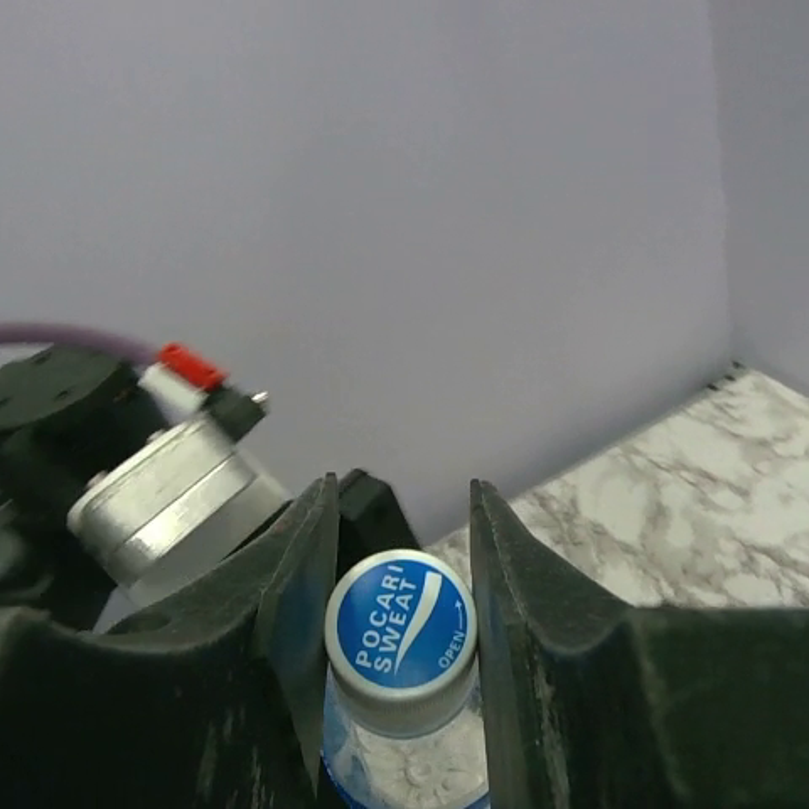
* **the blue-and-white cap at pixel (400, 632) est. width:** 0.027m.
